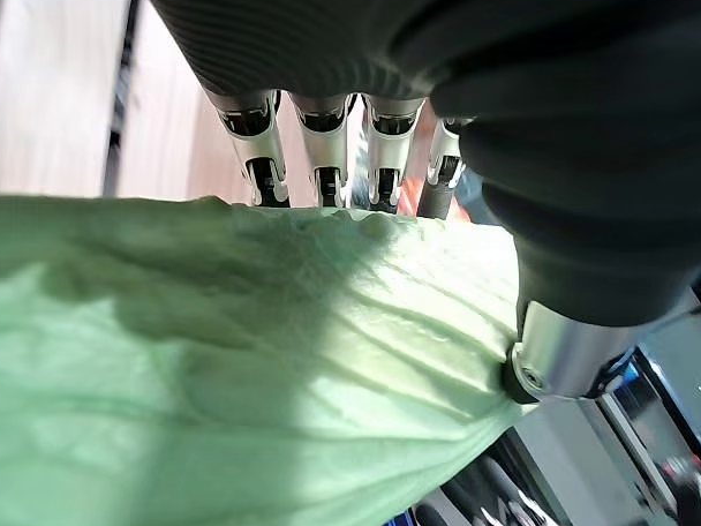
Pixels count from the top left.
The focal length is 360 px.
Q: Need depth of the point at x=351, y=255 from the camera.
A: 0.119 meters
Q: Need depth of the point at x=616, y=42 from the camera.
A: 0.038 meters
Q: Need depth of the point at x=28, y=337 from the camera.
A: 0.085 meters
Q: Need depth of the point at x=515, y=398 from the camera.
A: 0.097 meters
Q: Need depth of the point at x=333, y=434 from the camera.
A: 0.087 meters
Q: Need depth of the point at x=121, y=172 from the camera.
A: 0.249 meters
